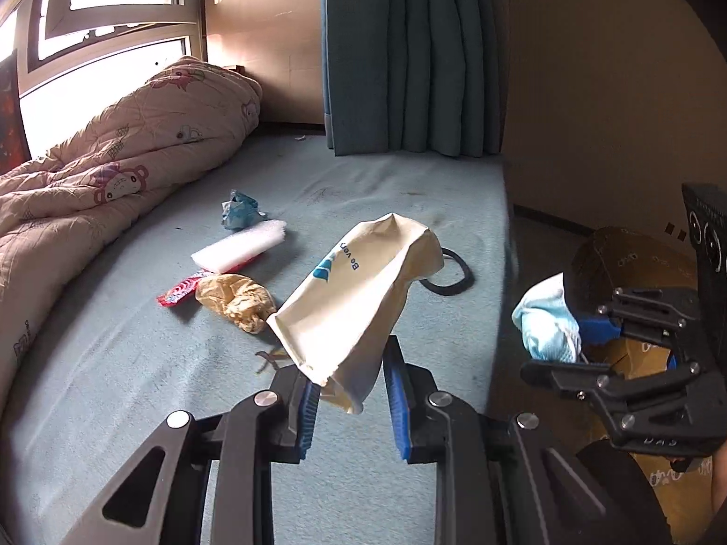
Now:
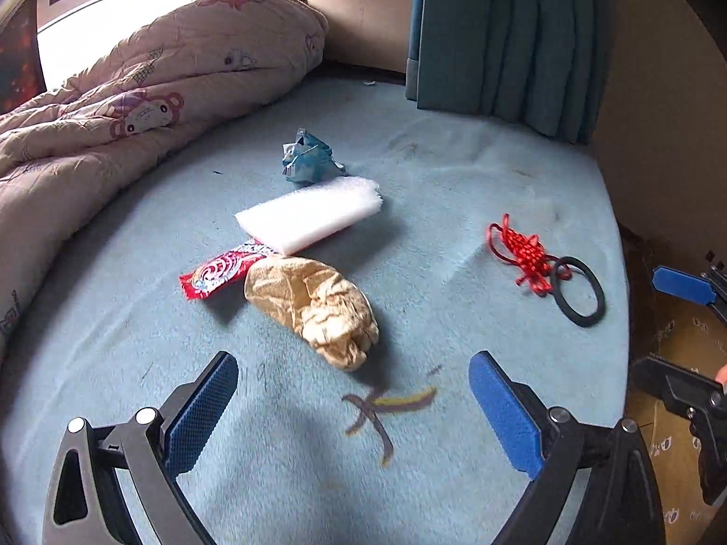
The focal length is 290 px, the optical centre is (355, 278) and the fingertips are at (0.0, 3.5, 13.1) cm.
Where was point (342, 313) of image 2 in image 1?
[249, 299]
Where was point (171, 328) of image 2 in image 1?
[152, 330]
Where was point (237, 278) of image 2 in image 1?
[192, 292]
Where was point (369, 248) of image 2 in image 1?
[278, 266]
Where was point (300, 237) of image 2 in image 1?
[229, 261]
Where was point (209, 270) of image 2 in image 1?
[175, 290]
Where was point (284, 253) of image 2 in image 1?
[219, 272]
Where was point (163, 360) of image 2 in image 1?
[147, 350]
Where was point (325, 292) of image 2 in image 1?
[242, 290]
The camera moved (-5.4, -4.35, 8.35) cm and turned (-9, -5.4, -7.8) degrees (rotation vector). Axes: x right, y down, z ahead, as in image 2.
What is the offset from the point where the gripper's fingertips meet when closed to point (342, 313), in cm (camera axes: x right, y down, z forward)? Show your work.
Same point in image 1: (249, 299)
Lens distortion: small
Without the rotation = (249, 299) rotated by (9, 5.4, 7.8) degrees = (280, 241)
Parallax in y = 241 - 313 = -72 px
Pixels from centre = 241 - 278 = -37 px
Depth = (focal length × move down - pixels from centre × move ahead) / parallax = (290 × (-4.35) - (-37) × 8.35) / (-72) = (-1261.5 - (-308.95)) / (-72) = -952.55 / (-72) = 13.2 cm
Right of the camera = (x - centre x) × depth / focal length = (342 - 355) × 13.2 / 290 = -0.6 cm
Down from the camera = (y - centre y) × depth / focal length = (313 - 278) × 13.2 / 290 = 1.6 cm
From the fingertips = (right, down, depth) - fingertips = (-0.6, 1.6, 13.2) - (0.0, 3.5, 13.1) = (-0.6, -1.9, 0.1) cm
Between the fingers? maybe
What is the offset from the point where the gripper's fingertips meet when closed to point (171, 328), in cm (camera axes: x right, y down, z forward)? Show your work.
Same point in image 1: (152, 330)
Lens distortion: large, but it has little effect on this depth
Without the rotation = (152, 330) rotated by (9, 5.4, 7.8) degrees = (190, 258)
Parallax in y = 258 - 328 = -70 px
Pixels from centre = 258 - 278 = -20 px
Depth = (focal length × move down - pixels from centre × move ahead) / parallax = (290 × (-4.35) - (-20) × 8.35) / (-70) = (-1261.5 - (-167)) / (-70) = -1094.5 / (-70) = 15.6 cm
Right of the camera ≈ -11.8 cm
Down from the camera ≈ 3.2 cm
From the fingertips = (right, down, depth) - fingertips = (-11.8, 3.2, 15.6) - (0.0, 3.5, 13.1) = (-11.8, -0.3, 2.5) cm
Between the fingers? no
